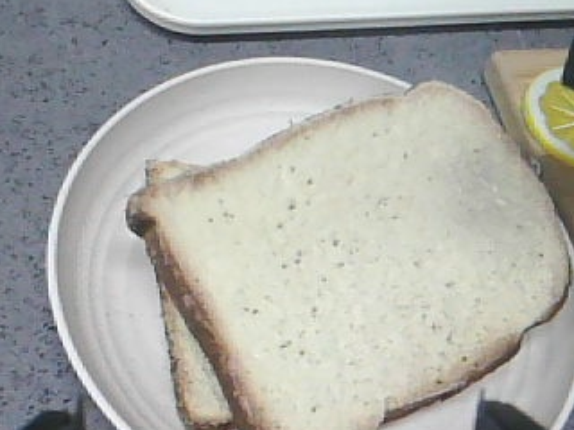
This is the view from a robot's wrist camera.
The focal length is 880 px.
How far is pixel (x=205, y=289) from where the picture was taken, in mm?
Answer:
299mm or so.
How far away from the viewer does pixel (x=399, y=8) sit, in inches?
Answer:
Around 17.6in.
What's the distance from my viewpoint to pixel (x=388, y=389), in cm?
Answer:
That's 28.4cm.
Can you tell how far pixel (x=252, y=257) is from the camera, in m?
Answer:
Roughly 0.310m.
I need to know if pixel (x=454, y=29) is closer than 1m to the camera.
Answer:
Yep
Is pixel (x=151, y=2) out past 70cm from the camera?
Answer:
Nope
